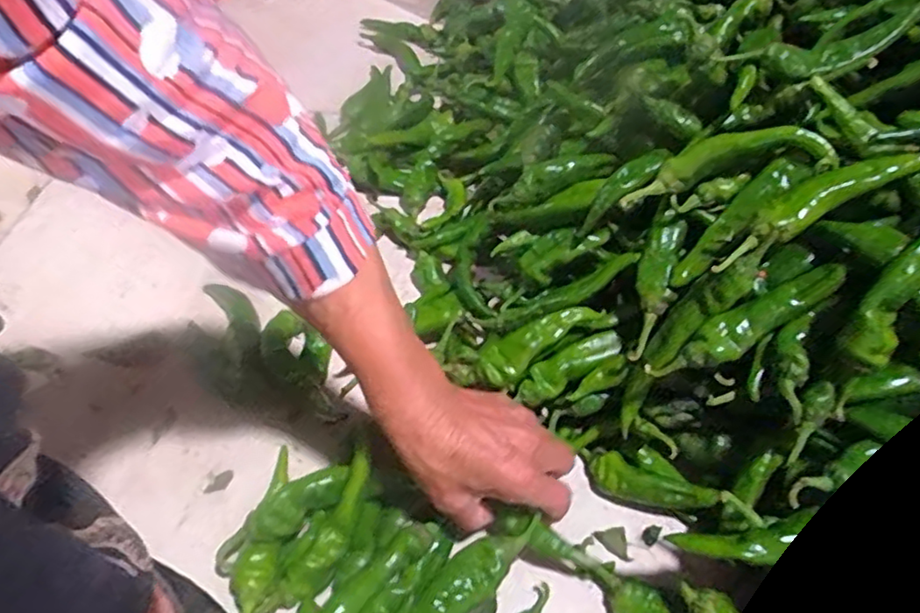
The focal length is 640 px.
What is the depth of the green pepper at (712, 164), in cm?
43.9
